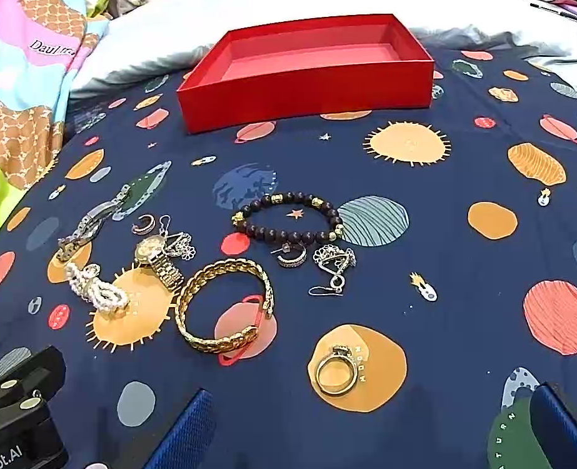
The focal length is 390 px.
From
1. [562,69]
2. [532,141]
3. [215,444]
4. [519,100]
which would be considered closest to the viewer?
[215,444]

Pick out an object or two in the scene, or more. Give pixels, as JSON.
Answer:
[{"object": "gold ring", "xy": [336, 369]}]

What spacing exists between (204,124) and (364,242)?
0.221 metres

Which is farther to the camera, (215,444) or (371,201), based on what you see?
(371,201)

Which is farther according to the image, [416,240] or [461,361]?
[416,240]

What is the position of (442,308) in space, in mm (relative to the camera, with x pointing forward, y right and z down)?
(187, 79, 38)

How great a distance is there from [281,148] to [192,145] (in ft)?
0.310

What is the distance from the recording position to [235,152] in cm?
33.0

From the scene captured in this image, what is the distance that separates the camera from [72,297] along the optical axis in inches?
9.64

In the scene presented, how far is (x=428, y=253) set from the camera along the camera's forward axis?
215mm

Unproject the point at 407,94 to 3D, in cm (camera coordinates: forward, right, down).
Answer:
(33.0, 10.4, -13.2)

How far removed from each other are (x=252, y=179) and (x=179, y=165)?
3.28 inches

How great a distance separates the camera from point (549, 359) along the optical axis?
15.1 cm

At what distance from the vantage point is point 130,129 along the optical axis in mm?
430

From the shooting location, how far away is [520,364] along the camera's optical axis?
154 millimetres

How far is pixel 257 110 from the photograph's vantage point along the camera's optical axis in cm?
35.4

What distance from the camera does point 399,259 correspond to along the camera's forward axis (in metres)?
0.216

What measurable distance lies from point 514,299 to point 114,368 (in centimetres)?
22.8
